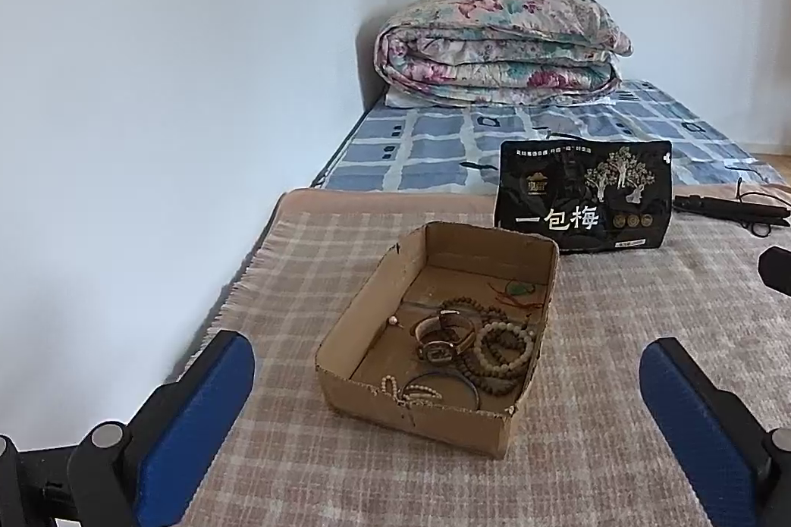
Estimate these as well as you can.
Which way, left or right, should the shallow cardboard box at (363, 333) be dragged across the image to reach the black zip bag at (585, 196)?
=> right
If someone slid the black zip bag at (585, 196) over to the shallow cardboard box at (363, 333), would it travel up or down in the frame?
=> down
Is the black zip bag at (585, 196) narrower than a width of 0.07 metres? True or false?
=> false
